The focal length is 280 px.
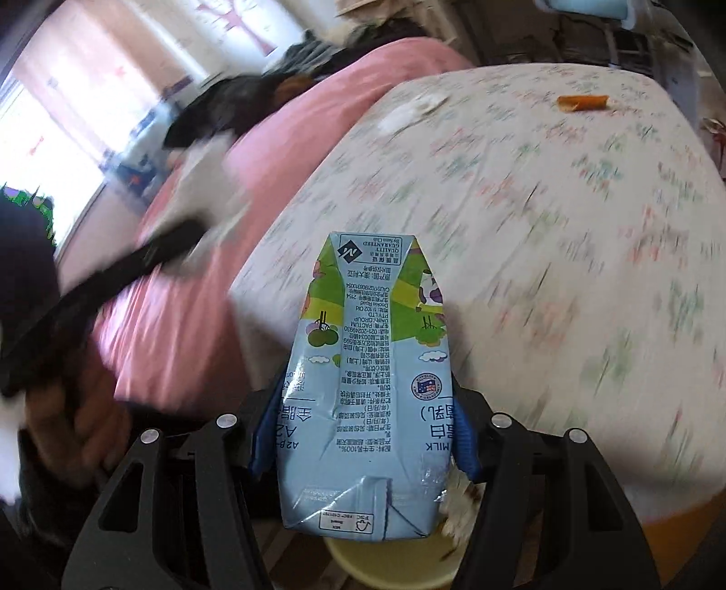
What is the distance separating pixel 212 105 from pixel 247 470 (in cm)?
133.6

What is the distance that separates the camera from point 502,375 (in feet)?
0.405

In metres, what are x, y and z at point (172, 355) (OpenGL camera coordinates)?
(-0.255, -0.081, -0.307)

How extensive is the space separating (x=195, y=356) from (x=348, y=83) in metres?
0.583

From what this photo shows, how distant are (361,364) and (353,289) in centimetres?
3.3

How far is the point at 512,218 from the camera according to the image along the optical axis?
0.559 ft

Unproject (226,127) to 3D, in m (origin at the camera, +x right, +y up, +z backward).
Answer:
(-0.466, 0.575, -0.751)

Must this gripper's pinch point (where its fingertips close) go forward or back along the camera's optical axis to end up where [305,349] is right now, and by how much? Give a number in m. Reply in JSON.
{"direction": "back", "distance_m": 0.030}

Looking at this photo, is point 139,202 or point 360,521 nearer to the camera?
point 360,521

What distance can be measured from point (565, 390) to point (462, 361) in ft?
0.190

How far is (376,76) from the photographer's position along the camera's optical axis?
0.467 meters

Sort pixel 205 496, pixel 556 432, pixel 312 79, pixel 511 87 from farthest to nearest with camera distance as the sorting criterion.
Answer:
pixel 312 79
pixel 511 87
pixel 556 432
pixel 205 496

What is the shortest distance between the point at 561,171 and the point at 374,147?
0.236m

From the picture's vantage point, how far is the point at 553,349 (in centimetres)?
11.4

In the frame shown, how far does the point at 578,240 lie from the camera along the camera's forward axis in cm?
13.3

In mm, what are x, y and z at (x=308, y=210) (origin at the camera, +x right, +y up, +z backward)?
(-63, 99, -315)

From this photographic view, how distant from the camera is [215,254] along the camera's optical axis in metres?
0.351

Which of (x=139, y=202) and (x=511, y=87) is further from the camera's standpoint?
(x=139, y=202)

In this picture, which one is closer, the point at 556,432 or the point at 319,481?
the point at 319,481

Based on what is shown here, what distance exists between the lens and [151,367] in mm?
301

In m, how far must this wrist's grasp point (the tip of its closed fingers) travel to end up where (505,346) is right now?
0.074

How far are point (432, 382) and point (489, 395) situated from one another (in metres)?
0.053

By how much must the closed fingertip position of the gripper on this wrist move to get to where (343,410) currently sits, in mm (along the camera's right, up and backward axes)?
(-7, -1, 43)

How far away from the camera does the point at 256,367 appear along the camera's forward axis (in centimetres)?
36.1

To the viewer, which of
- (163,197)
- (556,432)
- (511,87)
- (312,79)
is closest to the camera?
(556,432)

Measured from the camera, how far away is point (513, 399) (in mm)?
114

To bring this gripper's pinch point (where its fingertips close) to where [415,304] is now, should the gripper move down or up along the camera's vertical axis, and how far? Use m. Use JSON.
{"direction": "up", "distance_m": 0.033}
